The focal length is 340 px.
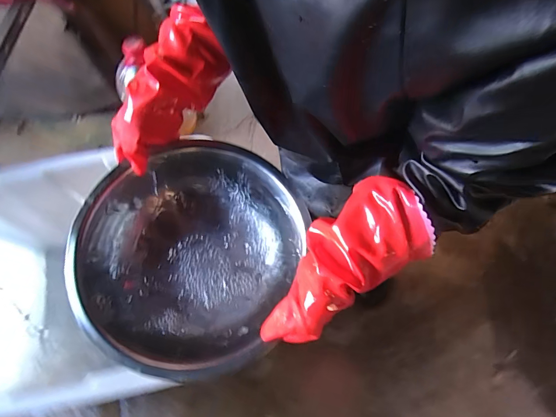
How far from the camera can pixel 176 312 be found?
49.1cm

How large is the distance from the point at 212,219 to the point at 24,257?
0.653 metres

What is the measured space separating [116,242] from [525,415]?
1181 mm

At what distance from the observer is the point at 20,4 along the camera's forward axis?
2.791 ft

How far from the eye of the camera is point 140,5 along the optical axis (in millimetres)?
1005

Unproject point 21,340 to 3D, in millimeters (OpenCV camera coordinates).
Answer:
(-650, 334, 875)

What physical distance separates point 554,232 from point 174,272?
1.294 metres

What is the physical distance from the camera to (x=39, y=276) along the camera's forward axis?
37.76 inches

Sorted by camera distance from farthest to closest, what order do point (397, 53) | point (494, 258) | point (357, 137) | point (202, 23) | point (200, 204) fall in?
point (494, 258), point (200, 204), point (202, 23), point (357, 137), point (397, 53)

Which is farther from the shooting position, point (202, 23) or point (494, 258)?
point (494, 258)

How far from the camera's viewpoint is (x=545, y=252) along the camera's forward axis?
3.862 feet

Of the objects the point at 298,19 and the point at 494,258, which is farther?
the point at 494,258

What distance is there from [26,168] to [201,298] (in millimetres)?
652

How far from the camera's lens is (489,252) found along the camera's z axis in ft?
3.961

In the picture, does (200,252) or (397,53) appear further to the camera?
(200,252)

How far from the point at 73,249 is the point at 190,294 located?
17.3 centimetres

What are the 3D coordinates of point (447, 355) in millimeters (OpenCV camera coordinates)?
(533, 462, 1085)

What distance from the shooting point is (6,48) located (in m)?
0.805

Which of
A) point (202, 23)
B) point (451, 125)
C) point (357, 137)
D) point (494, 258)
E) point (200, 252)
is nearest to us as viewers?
point (451, 125)

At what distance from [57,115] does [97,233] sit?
118.8cm

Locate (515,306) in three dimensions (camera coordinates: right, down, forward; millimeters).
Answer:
(780, 323, 1132)

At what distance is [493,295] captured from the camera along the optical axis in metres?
1.157

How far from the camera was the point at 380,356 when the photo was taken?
3.595ft
